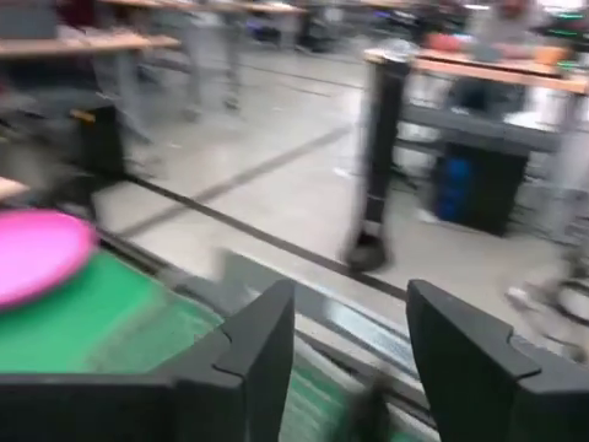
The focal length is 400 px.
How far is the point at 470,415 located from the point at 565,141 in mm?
2623

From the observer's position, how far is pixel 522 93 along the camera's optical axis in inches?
92.17

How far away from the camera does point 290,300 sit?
0.294ft

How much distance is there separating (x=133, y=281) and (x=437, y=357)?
48.6cm

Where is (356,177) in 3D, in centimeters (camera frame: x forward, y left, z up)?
(287.0, -45.4, 31.8)

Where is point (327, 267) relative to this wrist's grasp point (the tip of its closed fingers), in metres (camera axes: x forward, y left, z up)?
(1.848, -0.147, -0.208)

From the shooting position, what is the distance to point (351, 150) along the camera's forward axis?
335.2 cm

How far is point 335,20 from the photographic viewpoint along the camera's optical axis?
536.7cm

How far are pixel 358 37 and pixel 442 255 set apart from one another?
431.5cm

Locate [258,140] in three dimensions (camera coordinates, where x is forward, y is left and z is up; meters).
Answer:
(3.466, 0.309, 0.699)

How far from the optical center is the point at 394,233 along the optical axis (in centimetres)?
224.8

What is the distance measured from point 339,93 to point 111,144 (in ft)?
10.318

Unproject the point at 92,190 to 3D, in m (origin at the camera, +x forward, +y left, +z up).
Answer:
(0.716, 0.356, 0.053)

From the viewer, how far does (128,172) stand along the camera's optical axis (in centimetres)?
272.2

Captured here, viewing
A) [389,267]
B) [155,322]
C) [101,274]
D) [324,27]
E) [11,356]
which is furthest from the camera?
[324,27]

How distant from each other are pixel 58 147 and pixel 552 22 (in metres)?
2.969

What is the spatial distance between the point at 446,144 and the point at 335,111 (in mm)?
2291

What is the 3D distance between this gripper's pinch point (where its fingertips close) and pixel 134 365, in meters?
0.211

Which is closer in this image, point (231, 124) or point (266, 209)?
point (266, 209)

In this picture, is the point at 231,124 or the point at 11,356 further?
the point at 231,124

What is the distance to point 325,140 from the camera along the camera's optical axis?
11.603 feet

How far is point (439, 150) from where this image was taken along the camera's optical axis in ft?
7.498

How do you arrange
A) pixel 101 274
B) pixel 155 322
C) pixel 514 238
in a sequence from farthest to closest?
pixel 514 238 → pixel 101 274 → pixel 155 322

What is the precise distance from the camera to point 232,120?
3909 millimetres

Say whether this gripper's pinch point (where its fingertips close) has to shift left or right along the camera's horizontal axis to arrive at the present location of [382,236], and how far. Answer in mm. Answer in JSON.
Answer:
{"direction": "right", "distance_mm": 416}

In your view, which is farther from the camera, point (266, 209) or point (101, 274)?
point (266, 209)

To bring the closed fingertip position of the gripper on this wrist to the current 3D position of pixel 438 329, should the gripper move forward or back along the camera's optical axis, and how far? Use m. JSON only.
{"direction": "back", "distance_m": 0.027}
